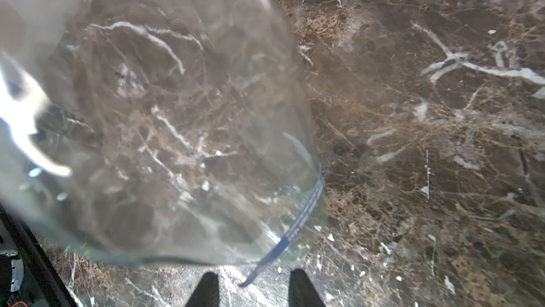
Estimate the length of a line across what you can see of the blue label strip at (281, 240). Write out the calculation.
True size ≈ 10.1 cm
Edge pixels: (253, 281), (323, 183)
Apparent size = √((323 − 253)² + (281 − 183)²) = 120 px
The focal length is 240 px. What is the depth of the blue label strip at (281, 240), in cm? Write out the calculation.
Distance = focal length × true size / apparent size = 240 × 10.1 / 120 = 20.2 cm
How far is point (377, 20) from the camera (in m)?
0.22
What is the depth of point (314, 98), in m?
0.23
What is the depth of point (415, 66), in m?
0.20
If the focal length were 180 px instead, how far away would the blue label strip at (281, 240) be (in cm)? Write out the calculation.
Distance = focal length × true size / apparent size = 180 × 10.1 / 120 = 15.2 cm
